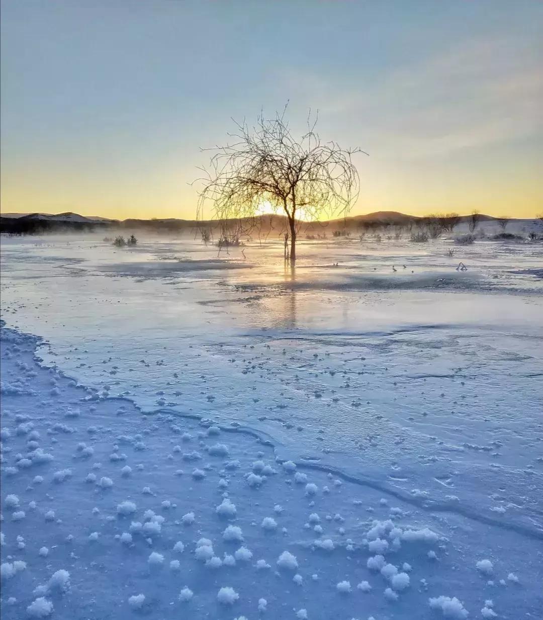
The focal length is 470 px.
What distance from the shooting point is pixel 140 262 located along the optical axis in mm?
20078

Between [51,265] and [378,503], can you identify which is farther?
[51,265]

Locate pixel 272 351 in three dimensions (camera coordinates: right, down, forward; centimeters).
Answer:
(1, 48, 550)

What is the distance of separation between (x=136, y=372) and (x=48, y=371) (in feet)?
3.25

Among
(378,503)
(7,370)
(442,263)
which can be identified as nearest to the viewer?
(378,503)

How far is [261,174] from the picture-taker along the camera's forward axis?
1451 cm

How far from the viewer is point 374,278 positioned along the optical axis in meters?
12.7

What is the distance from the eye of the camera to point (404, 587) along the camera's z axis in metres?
1.98

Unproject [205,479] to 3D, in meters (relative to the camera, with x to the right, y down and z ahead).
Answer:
(-0.39, 1.00, 2.79)

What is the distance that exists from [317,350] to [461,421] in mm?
2248

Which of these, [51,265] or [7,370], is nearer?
[7,370]

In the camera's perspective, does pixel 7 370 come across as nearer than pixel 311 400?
No

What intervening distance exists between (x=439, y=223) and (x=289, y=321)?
7552 centimetres

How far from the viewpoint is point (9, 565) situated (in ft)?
6.91

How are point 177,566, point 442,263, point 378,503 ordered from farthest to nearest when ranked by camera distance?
point 442,263, point 378,503, point 177,566

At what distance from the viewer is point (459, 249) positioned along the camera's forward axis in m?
27.7

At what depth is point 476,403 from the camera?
379 centimetres

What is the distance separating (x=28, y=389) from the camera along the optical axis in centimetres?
438

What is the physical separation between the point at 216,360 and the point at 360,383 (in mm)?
1596

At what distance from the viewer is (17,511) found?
254 cm

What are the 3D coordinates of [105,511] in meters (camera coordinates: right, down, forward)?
(-0.89, 1.08, 2.53)

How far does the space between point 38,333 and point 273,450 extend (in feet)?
16.2

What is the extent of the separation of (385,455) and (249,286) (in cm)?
868
